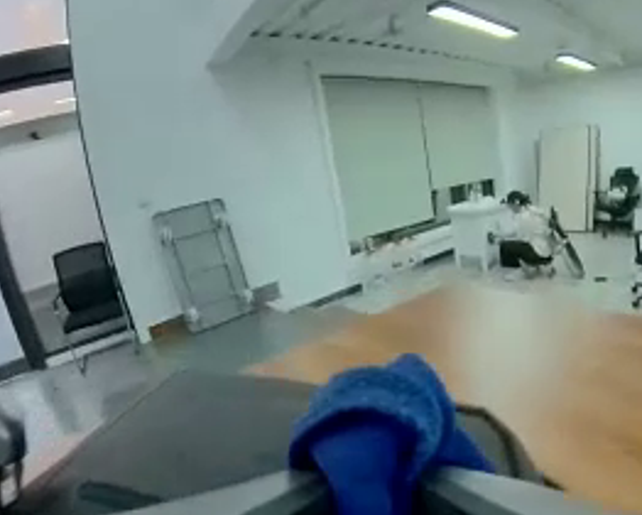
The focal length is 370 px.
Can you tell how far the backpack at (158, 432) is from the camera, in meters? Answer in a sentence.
The estimated depth of the backpack at (158, 432) from the camera is 0.257 meters.
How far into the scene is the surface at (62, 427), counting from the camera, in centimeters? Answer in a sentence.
In this image, the depth of the surface at (62, 427) is roughly 206.9 centimeters.
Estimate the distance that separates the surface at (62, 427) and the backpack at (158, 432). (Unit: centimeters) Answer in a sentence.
Going straight from the surface at (62, 427) to the backpack at (158, 432) covers 259.0 centimeters.
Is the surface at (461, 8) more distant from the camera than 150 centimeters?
yep
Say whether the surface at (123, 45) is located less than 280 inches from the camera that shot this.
yep
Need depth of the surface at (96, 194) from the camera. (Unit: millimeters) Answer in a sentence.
The surface at (96, 194) lies at roughly 3088 millimeters from the camera.
